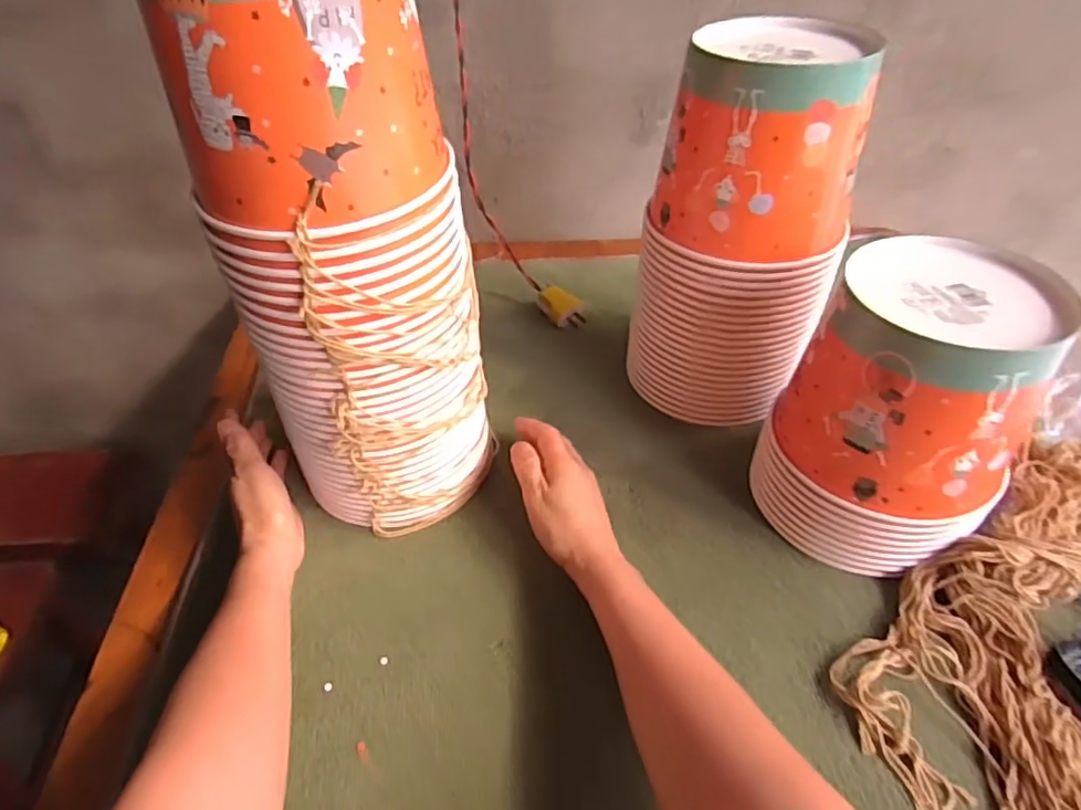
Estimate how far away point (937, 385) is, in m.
0.396
